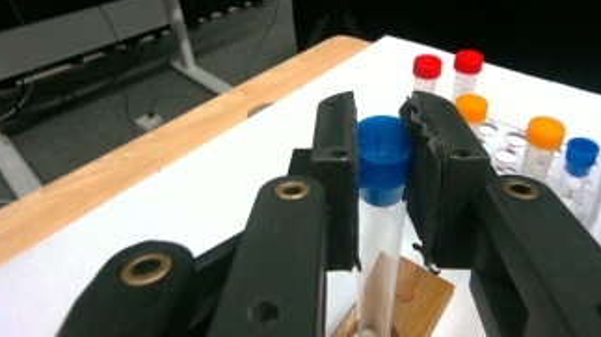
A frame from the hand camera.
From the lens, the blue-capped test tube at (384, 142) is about 4 inches away.
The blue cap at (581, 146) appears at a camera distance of 9 inches.
